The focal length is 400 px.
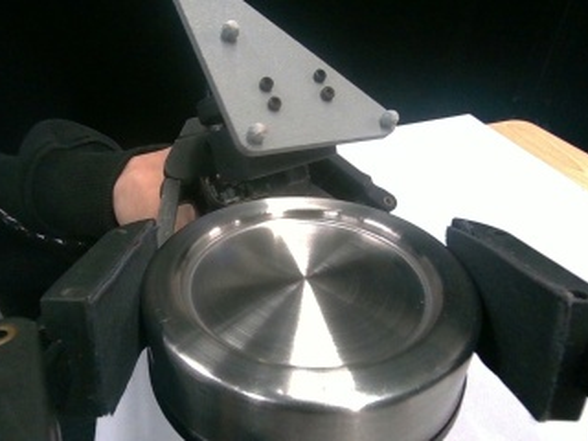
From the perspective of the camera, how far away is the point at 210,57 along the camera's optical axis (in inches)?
5.04

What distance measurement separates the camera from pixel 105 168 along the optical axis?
0.768 feet

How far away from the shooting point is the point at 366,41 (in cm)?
82.9

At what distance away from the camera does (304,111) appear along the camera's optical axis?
139 mm

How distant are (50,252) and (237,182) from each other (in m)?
0.175

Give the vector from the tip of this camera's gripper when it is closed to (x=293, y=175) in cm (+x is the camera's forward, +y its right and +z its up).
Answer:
(7.0, -0.1, 2.7)

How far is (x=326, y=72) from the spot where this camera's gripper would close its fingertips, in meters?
0.068

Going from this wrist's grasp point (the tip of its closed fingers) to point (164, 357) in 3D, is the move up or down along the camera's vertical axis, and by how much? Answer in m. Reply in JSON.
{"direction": "down", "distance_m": 0.017}

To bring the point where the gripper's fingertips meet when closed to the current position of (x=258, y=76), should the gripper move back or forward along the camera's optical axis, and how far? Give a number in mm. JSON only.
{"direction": "forward", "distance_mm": 21}

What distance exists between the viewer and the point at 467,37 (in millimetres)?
933

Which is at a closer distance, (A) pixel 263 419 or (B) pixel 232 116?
(A) pixel 263 419

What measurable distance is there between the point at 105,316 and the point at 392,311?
0.168ft

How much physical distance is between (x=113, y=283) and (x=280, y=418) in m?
0.035

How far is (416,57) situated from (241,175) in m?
0.873

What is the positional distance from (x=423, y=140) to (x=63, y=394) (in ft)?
1.752

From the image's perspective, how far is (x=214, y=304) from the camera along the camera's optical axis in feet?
0.249

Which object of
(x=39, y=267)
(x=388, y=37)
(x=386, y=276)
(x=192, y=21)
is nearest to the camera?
(x=386, y=276)

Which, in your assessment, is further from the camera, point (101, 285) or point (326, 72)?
point (326, 72)

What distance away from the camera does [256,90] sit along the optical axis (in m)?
0.133

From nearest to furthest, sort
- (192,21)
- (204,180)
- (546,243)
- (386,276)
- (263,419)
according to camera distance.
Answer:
(263,419)
(386,276)
(192,21)
(204,180)
(546,243)

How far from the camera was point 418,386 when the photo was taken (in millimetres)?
63

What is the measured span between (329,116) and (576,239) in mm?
356

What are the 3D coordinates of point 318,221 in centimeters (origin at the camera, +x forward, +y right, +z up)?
(9.4, 0.6, 0.0)

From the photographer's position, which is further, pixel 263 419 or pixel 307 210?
pixel 307 210

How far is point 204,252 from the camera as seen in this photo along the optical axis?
85 mm

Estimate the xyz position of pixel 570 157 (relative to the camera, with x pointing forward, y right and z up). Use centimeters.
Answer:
(52.6, 34.7, 8.0)

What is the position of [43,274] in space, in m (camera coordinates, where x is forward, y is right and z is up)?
(0.279, -0.184, -0.040)
